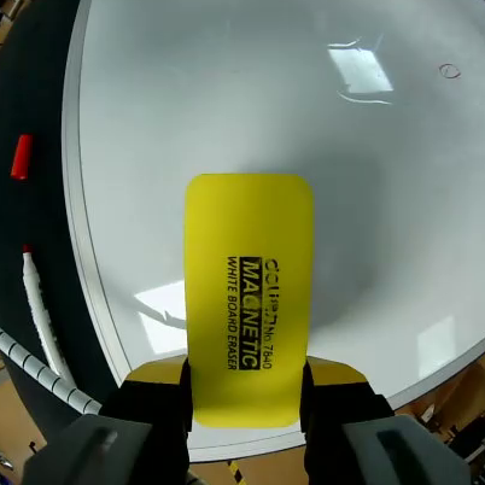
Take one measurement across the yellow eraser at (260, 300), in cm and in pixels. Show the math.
Real span ~ 4.3 cm
Opposite edges: (186, 300), (309, 300)
Span in the image = 309 - 186 = 123 px
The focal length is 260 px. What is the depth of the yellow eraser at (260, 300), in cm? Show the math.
Distance from the camera = focal length * real span / span in the image = 260 * 4.3 / 123 = 9.1 cm
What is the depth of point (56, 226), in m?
0.148
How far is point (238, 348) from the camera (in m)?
0.085
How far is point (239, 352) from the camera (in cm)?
8.5
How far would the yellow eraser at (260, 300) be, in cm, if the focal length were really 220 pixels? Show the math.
Distance from the camera = focal length * real span / span in the image = 220 * 4.3 / 123 = 7.7 cm
